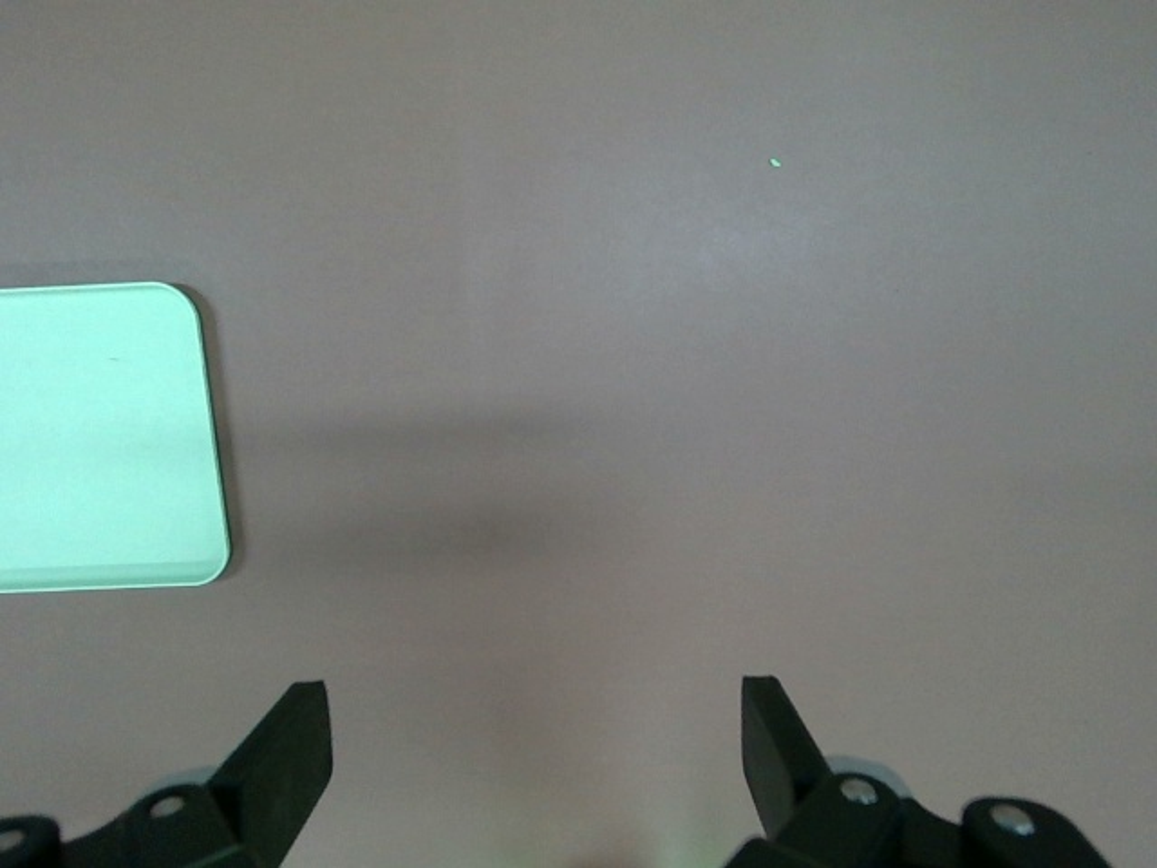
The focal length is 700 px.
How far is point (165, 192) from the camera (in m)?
0.57
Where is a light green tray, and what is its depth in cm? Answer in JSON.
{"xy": [111, 471], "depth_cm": 61.1}
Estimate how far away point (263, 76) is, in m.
0.55
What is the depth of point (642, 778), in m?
0.66
